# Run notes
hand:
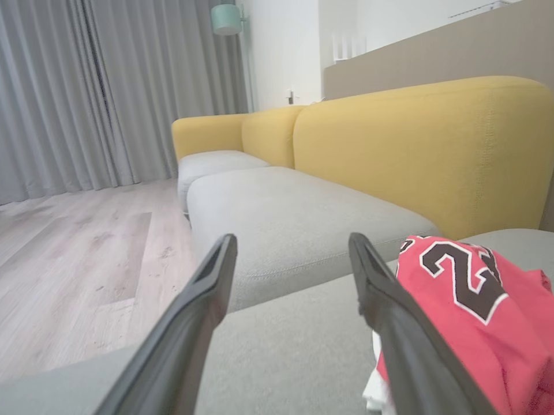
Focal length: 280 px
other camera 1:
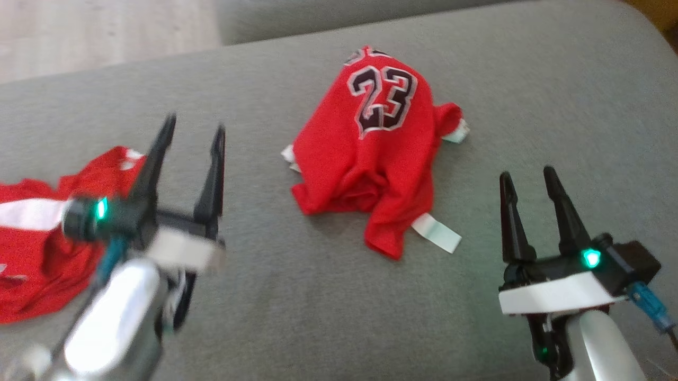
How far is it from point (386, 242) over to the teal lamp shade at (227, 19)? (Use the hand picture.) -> about 2.89 m
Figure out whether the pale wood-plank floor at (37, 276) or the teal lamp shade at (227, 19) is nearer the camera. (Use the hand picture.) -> the pale wood-plank floor
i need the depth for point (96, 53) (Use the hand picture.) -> about 2.90 m
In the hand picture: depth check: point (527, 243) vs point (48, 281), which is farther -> point (48, 281)
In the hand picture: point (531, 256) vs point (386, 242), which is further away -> point (386, 242)
